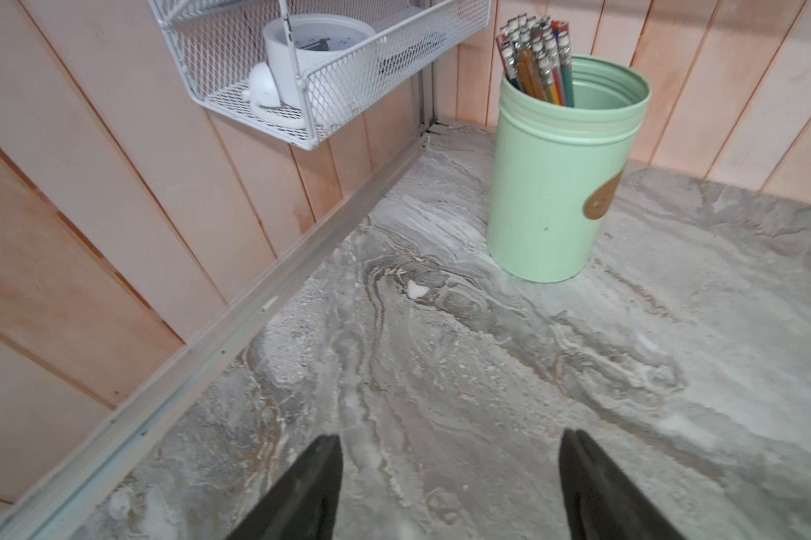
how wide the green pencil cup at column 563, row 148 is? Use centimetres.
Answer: 9.7 cm
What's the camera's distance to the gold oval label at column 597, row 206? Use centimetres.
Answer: 27.2 cm
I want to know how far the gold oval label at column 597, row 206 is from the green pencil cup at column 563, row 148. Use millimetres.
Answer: 62 mm
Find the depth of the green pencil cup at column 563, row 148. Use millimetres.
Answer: 237 mm
